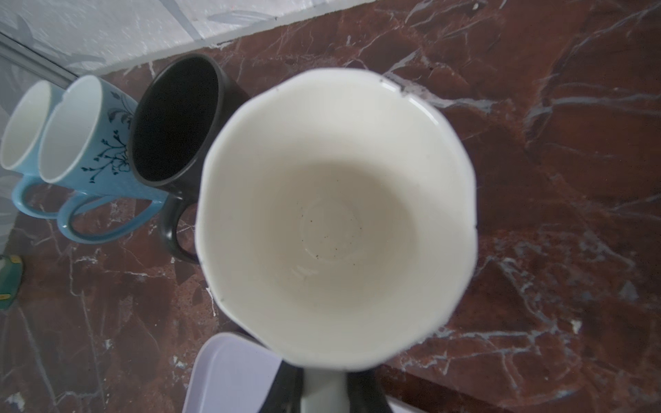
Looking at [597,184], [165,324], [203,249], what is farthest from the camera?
[165,324]

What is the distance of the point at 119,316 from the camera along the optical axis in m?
0.264

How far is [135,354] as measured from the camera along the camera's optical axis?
9.54 inches

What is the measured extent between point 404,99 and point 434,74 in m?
0.145

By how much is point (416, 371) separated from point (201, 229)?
15.3cm

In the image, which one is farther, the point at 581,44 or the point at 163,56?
the point at 163,56

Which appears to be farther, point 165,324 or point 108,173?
point 165,324

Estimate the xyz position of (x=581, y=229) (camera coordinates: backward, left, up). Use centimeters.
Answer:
(-13.2, -14.8, -1.1)

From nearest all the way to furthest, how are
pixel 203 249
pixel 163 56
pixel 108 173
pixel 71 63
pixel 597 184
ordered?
pixel 203 249
pixel 597 184
pixel 108 173
pixel 163 56
pixel 71 63

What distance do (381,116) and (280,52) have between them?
230 millimetres

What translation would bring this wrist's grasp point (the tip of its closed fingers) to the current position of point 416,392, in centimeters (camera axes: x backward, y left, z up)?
(-5.0, -6.0, -5.6)

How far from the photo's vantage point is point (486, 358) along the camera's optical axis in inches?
5.33

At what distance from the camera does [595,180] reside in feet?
0.440

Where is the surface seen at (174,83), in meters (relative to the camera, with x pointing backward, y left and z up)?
(-0.158, 0.100, 0.080)

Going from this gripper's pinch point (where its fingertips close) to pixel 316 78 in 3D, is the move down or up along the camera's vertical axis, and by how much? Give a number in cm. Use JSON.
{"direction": "up", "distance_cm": 8.9}

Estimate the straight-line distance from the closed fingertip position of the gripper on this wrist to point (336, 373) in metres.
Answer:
0.026

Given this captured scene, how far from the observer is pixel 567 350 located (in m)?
0.124

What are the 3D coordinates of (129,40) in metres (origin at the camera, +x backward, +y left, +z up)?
(-0.384, 0.317, 0.260)

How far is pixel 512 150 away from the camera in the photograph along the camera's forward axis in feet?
0.502

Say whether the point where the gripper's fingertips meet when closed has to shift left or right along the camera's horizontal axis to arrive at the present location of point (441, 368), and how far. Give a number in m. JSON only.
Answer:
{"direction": "right", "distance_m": 0.075}

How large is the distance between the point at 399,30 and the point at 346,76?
0.180 m

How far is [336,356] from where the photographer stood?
2.51 inches

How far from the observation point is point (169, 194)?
0.148 meters

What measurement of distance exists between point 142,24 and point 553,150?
515mm

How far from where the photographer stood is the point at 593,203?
132mm

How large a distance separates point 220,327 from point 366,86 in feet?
0.721

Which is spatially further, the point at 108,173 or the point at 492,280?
the point at 108,173
